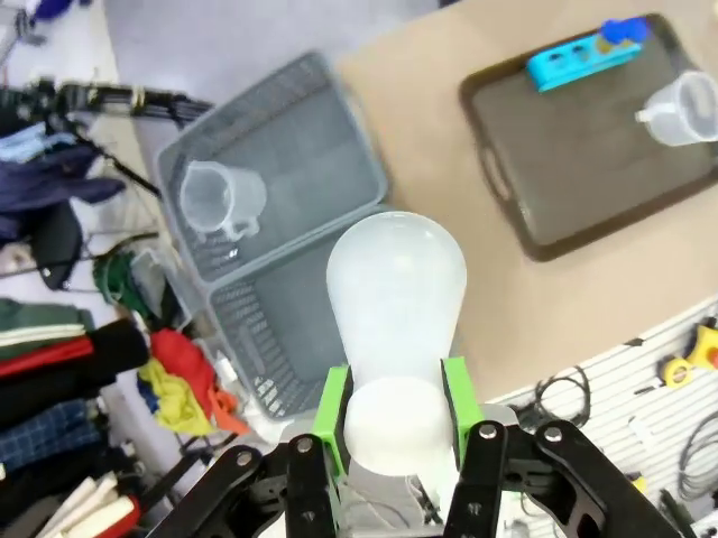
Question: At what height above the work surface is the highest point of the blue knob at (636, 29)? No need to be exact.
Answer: Its top is 5 inches up.

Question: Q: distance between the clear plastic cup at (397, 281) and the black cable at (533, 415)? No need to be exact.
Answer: approx 27 inches

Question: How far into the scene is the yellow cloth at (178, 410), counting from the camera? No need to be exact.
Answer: The depth is 62 inches.

